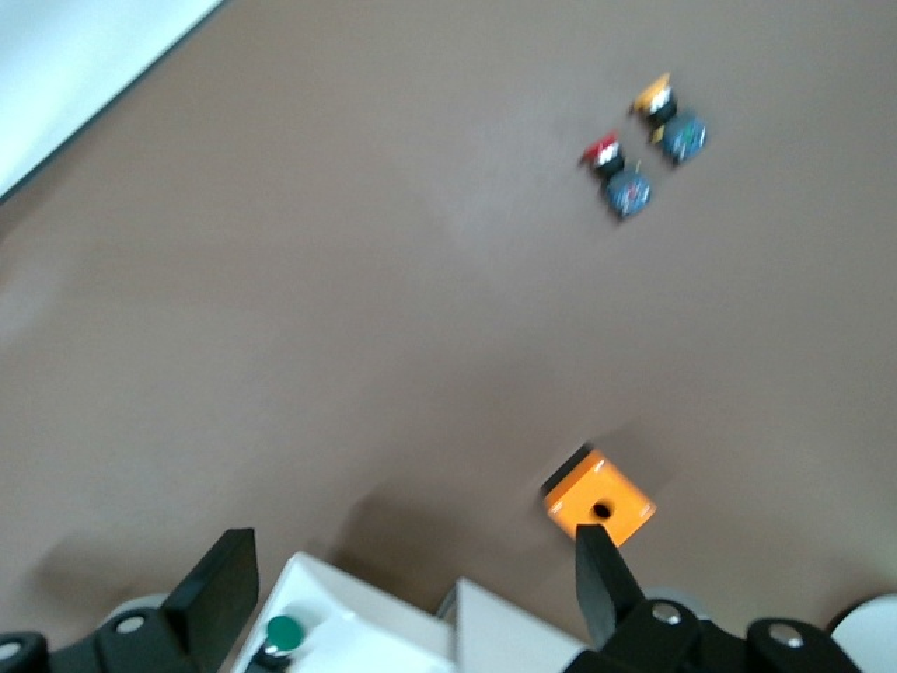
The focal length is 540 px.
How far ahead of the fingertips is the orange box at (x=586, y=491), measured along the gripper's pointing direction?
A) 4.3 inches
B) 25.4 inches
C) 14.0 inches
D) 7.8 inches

C

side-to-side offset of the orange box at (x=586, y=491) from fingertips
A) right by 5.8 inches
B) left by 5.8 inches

A

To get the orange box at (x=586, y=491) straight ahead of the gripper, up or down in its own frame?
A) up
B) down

B

